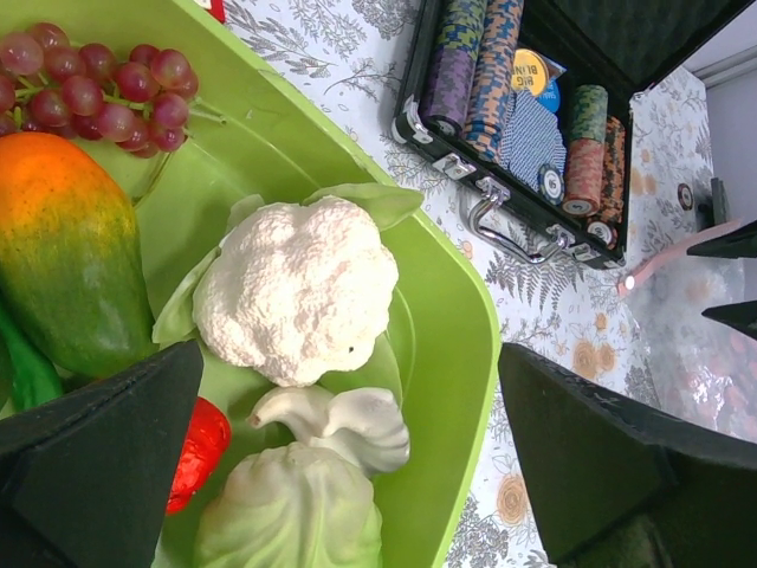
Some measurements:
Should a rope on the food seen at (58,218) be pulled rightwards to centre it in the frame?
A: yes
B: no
A: yes
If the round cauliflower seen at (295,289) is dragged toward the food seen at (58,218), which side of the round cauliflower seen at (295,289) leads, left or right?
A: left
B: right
A: left
